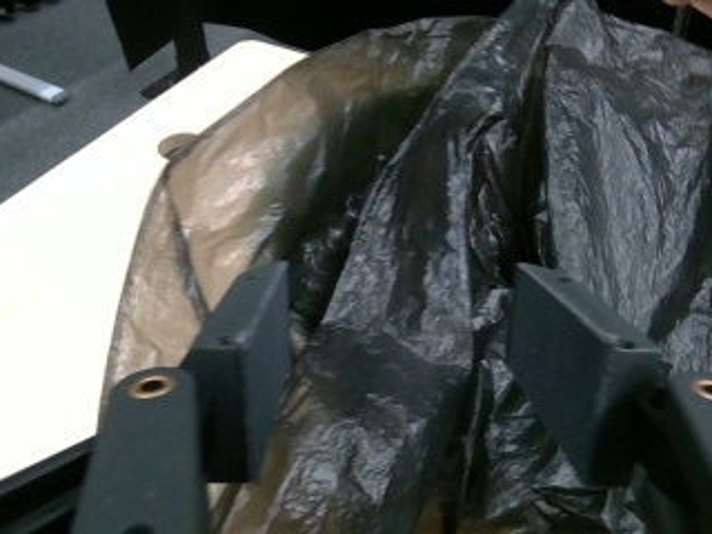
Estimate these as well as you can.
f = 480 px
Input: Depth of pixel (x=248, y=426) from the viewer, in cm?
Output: 7.3 centimetres.
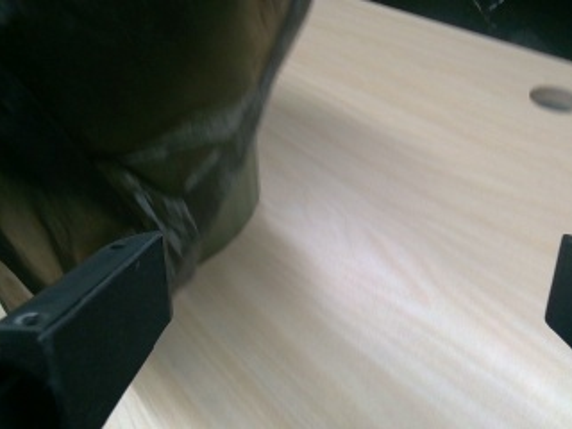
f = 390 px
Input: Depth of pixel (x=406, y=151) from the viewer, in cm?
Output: 32.4 centimetres.
